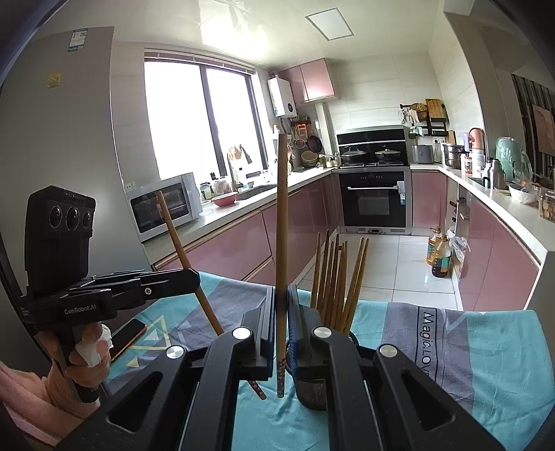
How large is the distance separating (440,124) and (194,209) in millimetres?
2781

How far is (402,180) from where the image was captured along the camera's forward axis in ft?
6.25

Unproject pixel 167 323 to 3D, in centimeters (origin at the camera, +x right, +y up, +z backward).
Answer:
(-27.3, -20.2, -44.2)

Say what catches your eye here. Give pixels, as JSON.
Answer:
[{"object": "mesh holder", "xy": [314, 392]}, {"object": "window", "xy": [205, 121]}, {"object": "tablecloth", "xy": [486, 364]}]

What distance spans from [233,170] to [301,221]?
73.7 cm

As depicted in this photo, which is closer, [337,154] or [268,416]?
[268,416]

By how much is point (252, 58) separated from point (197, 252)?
2.26m

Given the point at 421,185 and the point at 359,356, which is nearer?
the point at 359,356

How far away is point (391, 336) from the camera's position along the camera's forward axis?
0.963 ft

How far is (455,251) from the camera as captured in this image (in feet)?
3.91

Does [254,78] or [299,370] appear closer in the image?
[299,370]

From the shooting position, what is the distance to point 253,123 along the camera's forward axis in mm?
2222

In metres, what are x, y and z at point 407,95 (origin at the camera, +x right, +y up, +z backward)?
(1.592, 1.794, -1.823)

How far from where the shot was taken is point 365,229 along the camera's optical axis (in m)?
2.38

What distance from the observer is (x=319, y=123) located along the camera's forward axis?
255.8 centimetres

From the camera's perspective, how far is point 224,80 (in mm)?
1741

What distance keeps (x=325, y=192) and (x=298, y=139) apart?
0.97 m

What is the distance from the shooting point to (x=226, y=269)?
1.04m
